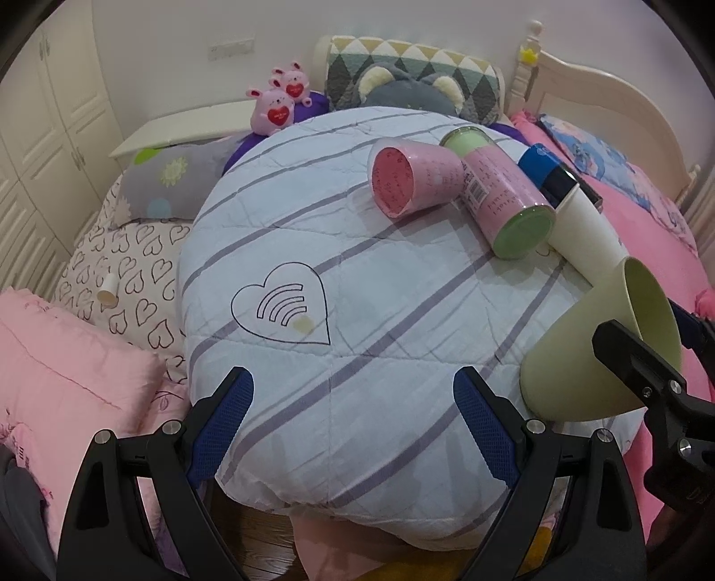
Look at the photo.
### How far are the surface at 199,117 and the surface at 464,321 from each other, in inches? Use a full sentence.
The surface at 464,321 lies at a distance from the surface at 199,117 of about 54.8 inches.

### Length of the straight line joining the surface at 141,186 and the surface at 253,279, in inches? Use a full sentence.
The real-world distance between the surface at 141,186 and the surface at 253,279 is approximately 39.3 inches.

### Check which of the surface at 390,325 and the surface at 141,186 is farther from the camera. Use a full sentence.
Seen from the camera, of the surface at 390,325 and the surface at 141,186 the further one is the surface at 141,186.

### what depth is the surface at 253,279 at
(Unit: inches) Use a full sentence.
The camera is separated from the surface at 253,279 by 7.3 inches.

